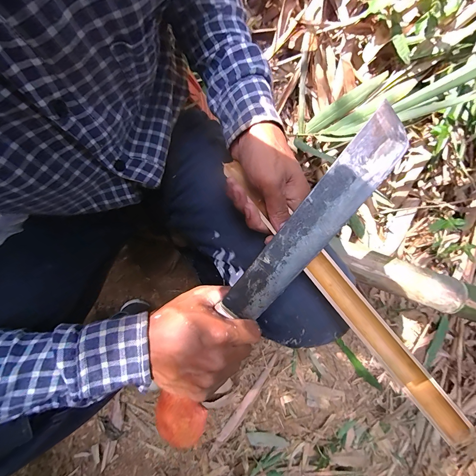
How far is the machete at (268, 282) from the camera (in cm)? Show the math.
Endpoints: (395, 112), (160, 437)
True span ≈ 39.6 cm
Span in the image = √((395 - 160)² + (437 - 112)²) = 401 px
Focal length ≈ 280 px
Depth = focal length × true span / span in the image = 280 × 39.6 / 401 = 27.7 cm
